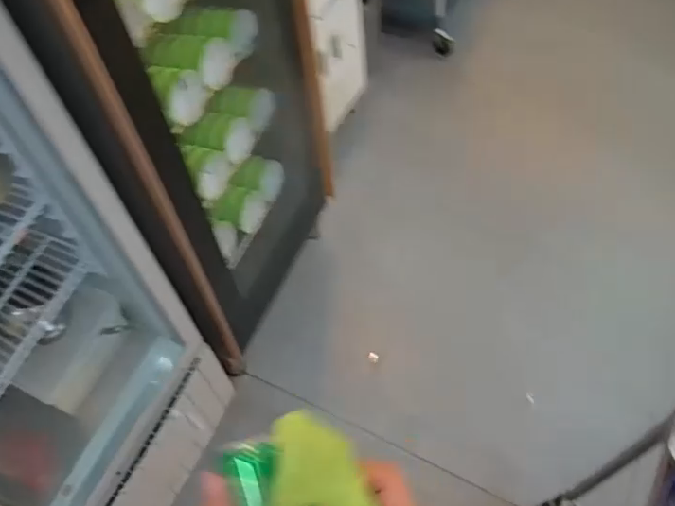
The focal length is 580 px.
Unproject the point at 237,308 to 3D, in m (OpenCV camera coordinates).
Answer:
(-0.236, 0.131, 1.364)

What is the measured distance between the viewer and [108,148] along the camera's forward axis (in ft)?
2.633

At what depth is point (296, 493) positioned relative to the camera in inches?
11.82

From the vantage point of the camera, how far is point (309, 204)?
1.593m

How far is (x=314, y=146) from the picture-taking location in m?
1.535

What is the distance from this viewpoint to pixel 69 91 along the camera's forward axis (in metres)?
0.706

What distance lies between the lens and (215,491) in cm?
32.1

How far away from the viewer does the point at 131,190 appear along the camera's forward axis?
2.892ft

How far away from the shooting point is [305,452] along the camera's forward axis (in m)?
0.311

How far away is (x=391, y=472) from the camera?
31.9cm
